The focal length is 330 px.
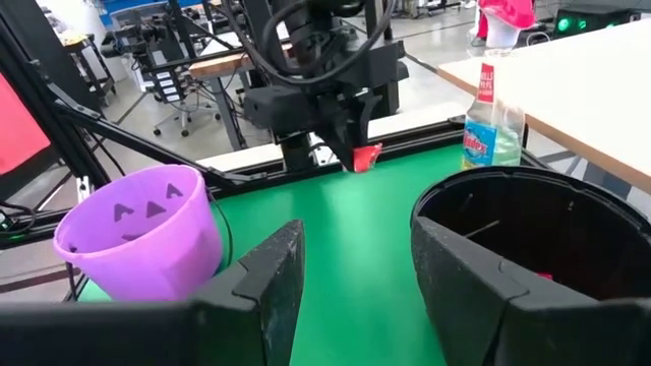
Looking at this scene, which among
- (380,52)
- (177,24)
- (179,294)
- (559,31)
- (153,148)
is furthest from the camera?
(559,31)

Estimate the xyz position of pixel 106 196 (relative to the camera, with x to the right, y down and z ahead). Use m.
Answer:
(-0.303, 0.022, 0.454)

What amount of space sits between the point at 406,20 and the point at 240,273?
224.94 inches

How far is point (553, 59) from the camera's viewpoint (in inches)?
35.21

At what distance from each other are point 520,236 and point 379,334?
18.6cm

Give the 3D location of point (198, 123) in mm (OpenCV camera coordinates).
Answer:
(-1226, -559, 3205)

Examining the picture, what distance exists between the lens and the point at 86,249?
1.364ft

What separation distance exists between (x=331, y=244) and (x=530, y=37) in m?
3.564

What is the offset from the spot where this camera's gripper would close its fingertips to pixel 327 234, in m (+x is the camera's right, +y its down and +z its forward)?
(-0.007, 0.061, 0.387)

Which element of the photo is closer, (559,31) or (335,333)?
(335,333)

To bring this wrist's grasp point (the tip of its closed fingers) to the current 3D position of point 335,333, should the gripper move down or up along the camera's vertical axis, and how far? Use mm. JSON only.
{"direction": "down", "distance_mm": 150}

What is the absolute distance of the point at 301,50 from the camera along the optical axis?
0.325 meters

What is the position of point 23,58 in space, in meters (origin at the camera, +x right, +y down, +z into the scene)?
(-0.436, -0.177, 0.474)

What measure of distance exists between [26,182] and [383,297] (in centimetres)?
364.1

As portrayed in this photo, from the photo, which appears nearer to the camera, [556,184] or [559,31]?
[556,184]

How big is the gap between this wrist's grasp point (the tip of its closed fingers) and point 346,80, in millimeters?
227

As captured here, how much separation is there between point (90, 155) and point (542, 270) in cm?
68.5

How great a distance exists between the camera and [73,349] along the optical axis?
0.036 metres

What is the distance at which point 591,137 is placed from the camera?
56.3 cm

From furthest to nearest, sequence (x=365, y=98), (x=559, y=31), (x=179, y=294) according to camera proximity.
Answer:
(x=559, y=31) → (x=179, y=294) → (x=365, y=98)

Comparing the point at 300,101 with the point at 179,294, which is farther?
the point at 179,294

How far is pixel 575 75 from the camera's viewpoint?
0.782 meters

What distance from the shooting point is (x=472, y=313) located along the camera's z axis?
7.0 cm

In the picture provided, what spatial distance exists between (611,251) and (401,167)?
355 mm

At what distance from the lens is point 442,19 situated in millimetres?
4846

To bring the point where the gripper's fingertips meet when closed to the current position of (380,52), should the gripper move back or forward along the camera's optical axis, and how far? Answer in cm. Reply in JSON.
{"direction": "forward", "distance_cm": 18.1}

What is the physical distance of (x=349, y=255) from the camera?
0.453 m
